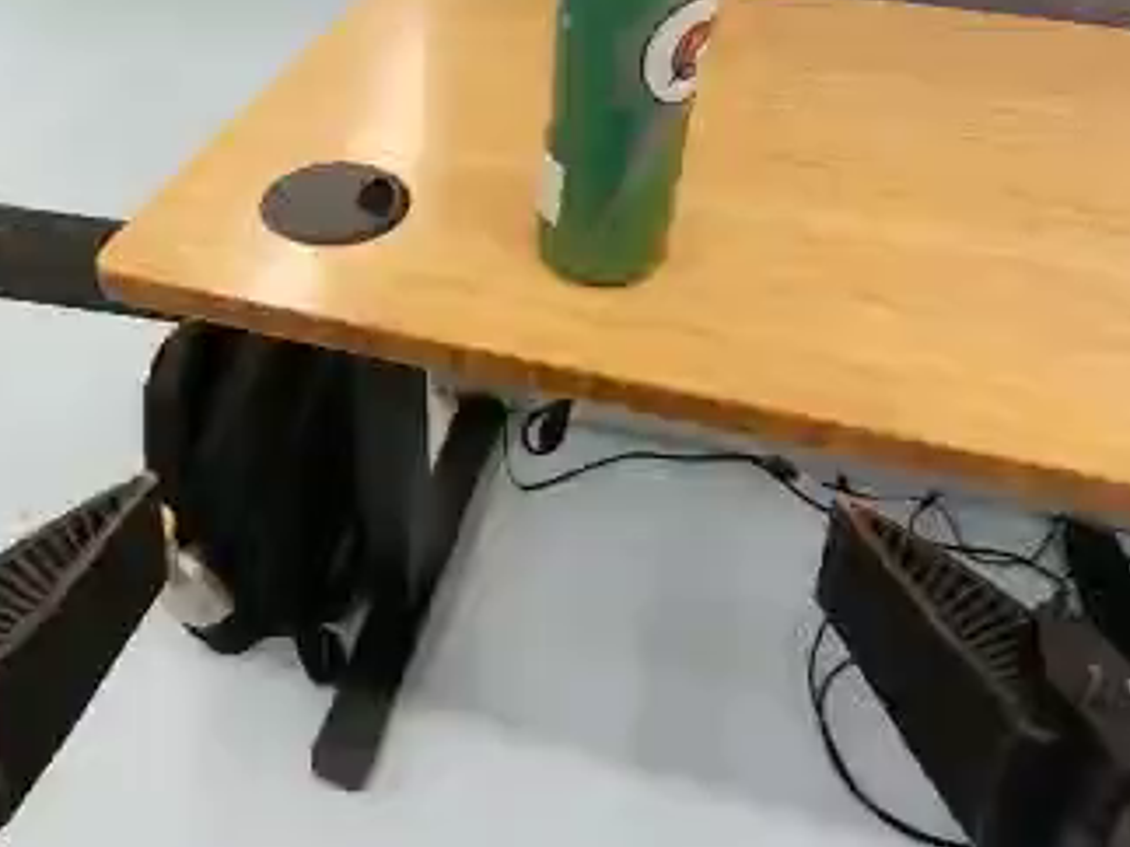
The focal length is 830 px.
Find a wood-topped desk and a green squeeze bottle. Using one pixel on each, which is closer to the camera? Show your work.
Wood-topped desk: pixel (1054, 222), depth ≈ 50.6 cm
Green squeeze bottle: pixel (617, 131), depth ≈ 39.0 cm
Depths: 39.0 < 50.6
Closer to the camera: green squeeze bottle
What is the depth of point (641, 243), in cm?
43.3
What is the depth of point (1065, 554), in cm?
110.5
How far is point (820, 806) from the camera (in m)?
0.88
